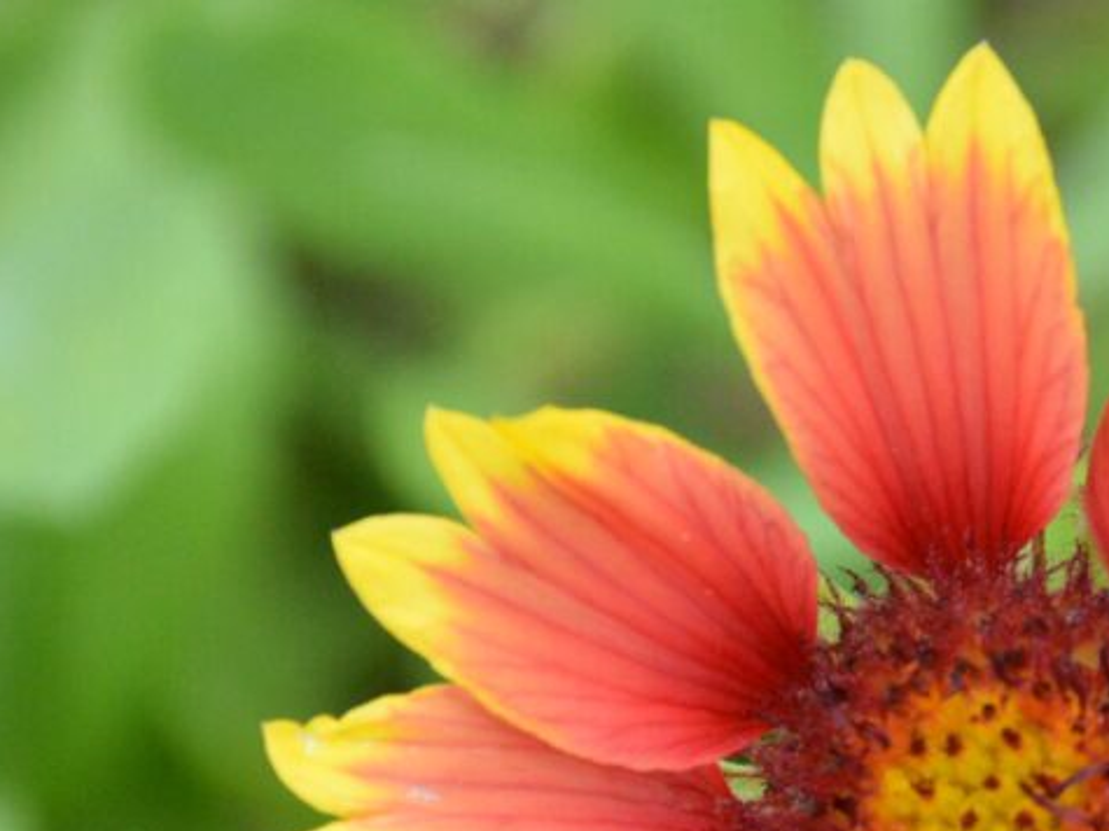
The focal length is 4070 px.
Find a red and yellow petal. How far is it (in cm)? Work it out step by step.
Position in the image: (911, 311)
Edges: (855, 64), (967, 559)
Span in pixels = sqrt((967 - 855)^2 + (559 - 64)^2) = 508 px
Real span ≈ 2.4 cm
Distance from the camera = focal length * real span / span in pixels = 4070 * 2.4 / 508 = 19.2 cm
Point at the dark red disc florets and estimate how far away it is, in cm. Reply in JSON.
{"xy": [995, 801], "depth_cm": 20.6}
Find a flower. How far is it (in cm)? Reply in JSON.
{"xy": [988, 818], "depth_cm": 20.6}
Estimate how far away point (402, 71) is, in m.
0.28
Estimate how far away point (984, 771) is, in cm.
20.7
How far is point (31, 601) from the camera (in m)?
0.29
